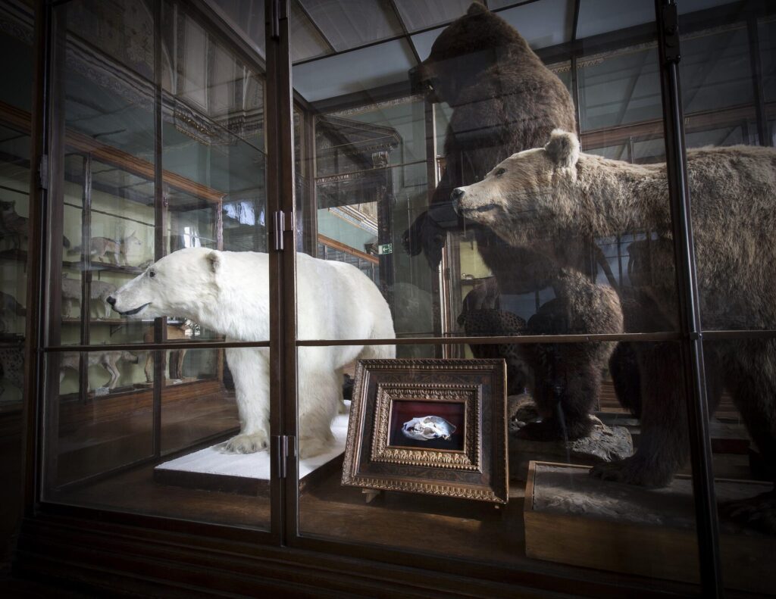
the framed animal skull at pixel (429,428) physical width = 0.76 meters
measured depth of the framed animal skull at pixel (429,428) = 2.29 meters
